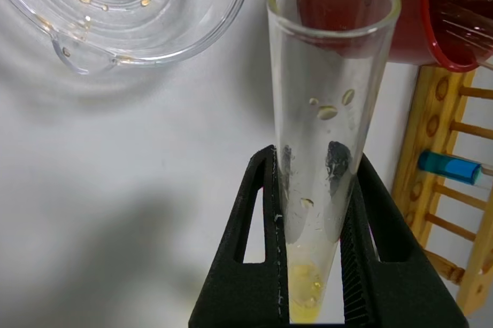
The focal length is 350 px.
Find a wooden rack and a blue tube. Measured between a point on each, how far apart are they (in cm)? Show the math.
Wooden rack: at (443, 92), depth: about 28.8 cm
Blue tube: at (455, 168), depth: about 27.5 cm
Difference across the image: about 6.3 cm
Depth difference = 28.8 - 27.5 = 1.3 cm
Total distance = sqrt(difference across the image^2 + depth difference^2) = sqrt(6.3^2 + 1.3^2) = 6.4 cm
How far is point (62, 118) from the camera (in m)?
0.147
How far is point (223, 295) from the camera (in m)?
0.083
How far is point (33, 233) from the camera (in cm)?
15.4
